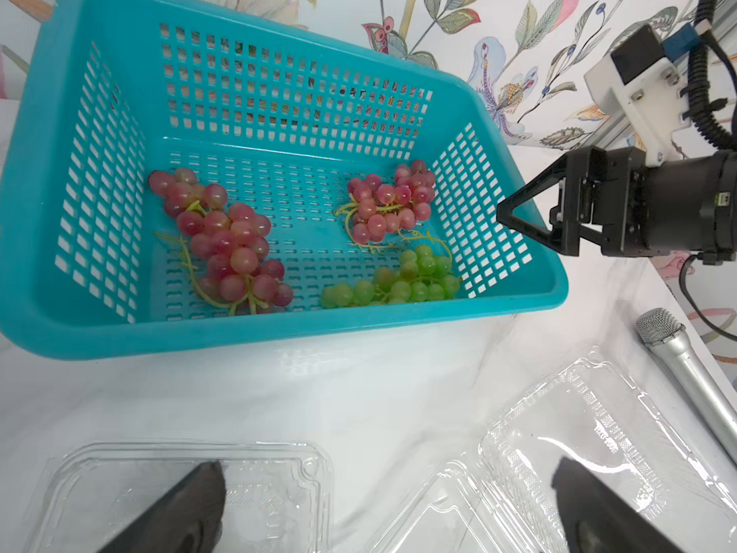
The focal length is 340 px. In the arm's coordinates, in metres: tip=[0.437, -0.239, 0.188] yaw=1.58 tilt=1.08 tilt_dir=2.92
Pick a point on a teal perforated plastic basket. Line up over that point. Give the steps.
Teal perforated plastic basket: at (276, 329)
Where the gripper would land: (292, 503)
Offset right in the image ≈ -0.034 m
Offset up in the image ≈ 0.069 m
Image right, in the arm's axes = (cos(yaw), sin(yaw)) = (cos(1.58), sin(1.58)) = (-0.009, 1.000)
Image up, in the arm's axes = (-sin(yaw), cos(yaw)) = (-1.000, -0.009)
Move = offset right × image right + offset up × image up = -0.034 × (-0.009, 1.000) + 0.069 × (-1.000, -0.009) = (-0.069, -0.035) m
New position = tip + move = (0.437, -0.239) + (-0.069, -0.035) = (0.368, -0.274) m
Length of the move = √((-0.069)² + (-0.035)²) = 0.077 m
Lined up to begin with (within 0.02 m)? 0.077 ≥ 0.02, so no
